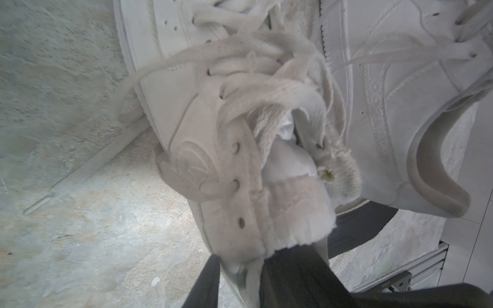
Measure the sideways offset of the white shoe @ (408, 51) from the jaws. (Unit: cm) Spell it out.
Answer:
right: twelve centimetres
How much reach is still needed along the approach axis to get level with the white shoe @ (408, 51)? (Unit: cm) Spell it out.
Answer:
eight centimetres
